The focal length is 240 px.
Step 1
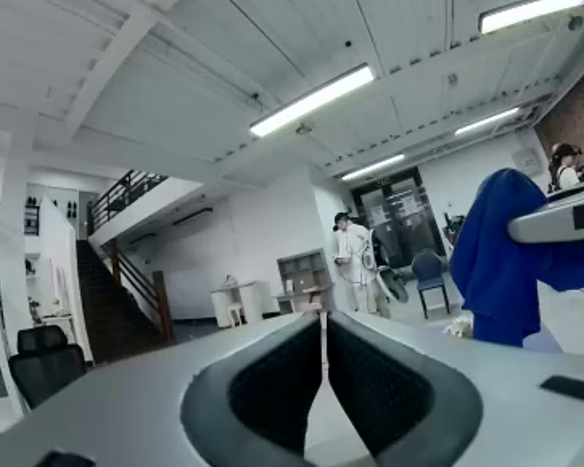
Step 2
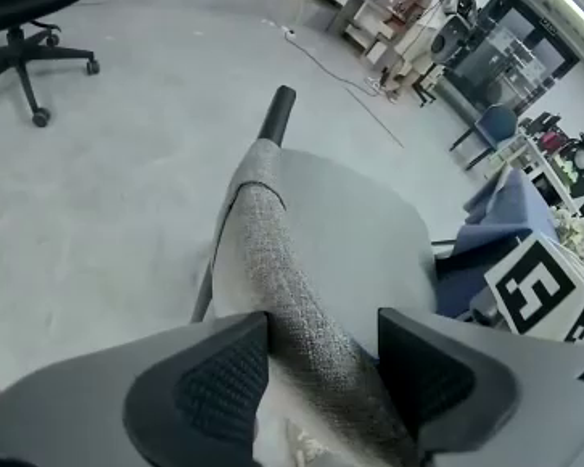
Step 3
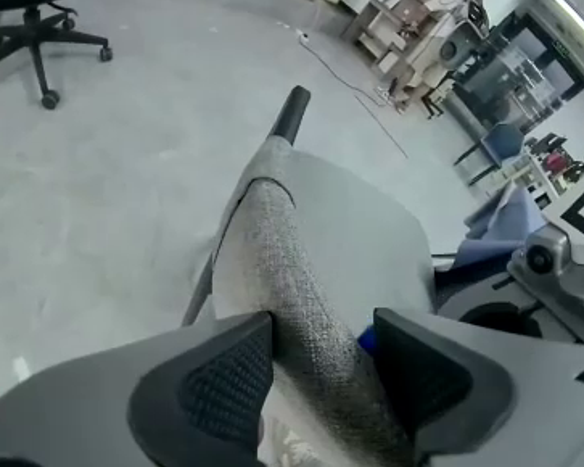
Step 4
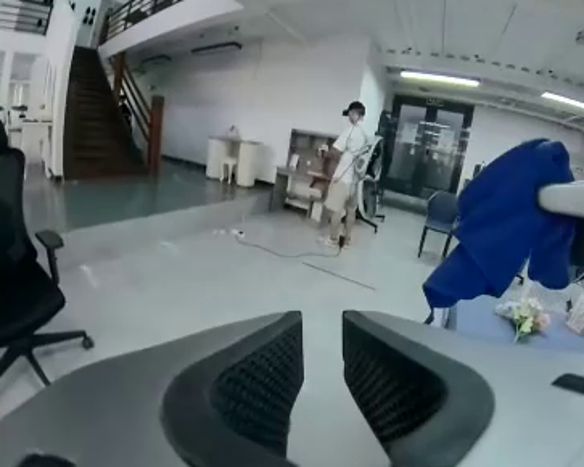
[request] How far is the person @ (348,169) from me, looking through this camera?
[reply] about 2.57m
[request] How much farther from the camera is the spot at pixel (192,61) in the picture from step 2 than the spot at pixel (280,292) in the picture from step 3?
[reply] 1.03m
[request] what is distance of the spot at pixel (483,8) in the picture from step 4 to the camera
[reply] about 1.36m
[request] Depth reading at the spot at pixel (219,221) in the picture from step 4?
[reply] about 2.94m
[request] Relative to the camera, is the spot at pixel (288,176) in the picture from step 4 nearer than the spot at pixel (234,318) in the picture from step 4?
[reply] no
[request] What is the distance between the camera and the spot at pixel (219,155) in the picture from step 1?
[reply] about 3.32m
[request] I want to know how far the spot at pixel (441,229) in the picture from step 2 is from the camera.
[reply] about 1.43m
